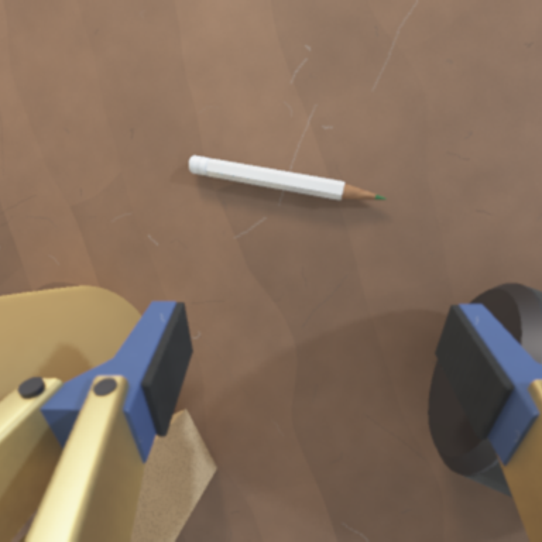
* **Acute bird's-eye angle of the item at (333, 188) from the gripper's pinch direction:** 11°
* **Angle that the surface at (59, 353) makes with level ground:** 89°
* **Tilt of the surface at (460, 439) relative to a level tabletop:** 90°
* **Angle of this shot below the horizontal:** 76°
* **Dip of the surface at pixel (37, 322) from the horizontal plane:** 89°
